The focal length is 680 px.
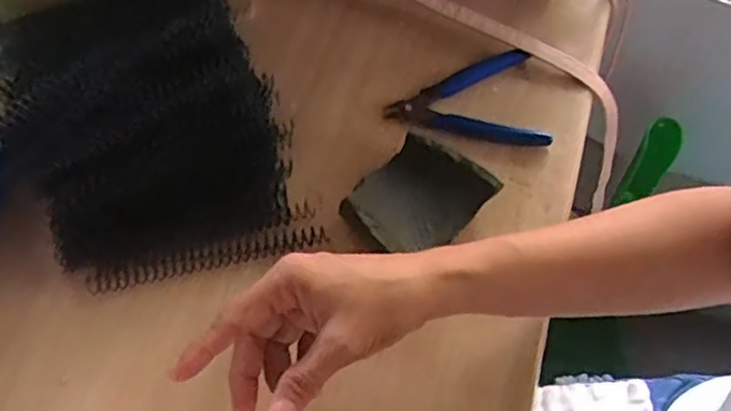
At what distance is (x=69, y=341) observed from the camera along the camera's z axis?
1.544 feet

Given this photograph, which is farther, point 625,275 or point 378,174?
point 378,174

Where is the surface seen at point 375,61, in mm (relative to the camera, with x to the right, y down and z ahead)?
(9, -121, 564)

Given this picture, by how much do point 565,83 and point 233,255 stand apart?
28.3cm

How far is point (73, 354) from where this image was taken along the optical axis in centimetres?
46.8

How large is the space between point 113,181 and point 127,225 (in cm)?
3.2

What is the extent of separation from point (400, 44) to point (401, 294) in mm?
269

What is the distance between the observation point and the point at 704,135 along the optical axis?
2.587 ft

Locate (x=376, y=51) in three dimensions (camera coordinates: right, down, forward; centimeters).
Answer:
(1.0, -13.0, 56.6)

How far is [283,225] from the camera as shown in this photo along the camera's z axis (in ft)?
1.58

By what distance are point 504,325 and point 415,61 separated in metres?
0.24

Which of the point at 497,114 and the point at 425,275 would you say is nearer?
the point at 425,275

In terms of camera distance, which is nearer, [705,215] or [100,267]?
[705,215]

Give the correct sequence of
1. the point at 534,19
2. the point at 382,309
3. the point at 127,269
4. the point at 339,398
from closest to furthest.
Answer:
1. the point at 382,309
2. the point at 339,398
3. the point at 127,269
4. the point at 534,19

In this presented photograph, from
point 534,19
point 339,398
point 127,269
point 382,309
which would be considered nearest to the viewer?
point 382,309

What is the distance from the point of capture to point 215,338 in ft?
1.22

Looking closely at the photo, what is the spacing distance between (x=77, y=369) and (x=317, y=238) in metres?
0.17

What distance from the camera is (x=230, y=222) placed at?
50.0 cm

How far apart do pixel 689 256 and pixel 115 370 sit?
366 mm

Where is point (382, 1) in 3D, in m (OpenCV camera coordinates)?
(0.015, -0.174, 0.572)

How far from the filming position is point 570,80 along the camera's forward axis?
517mm

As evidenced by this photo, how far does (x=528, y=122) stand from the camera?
50.5 cm

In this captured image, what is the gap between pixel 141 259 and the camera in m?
0.49
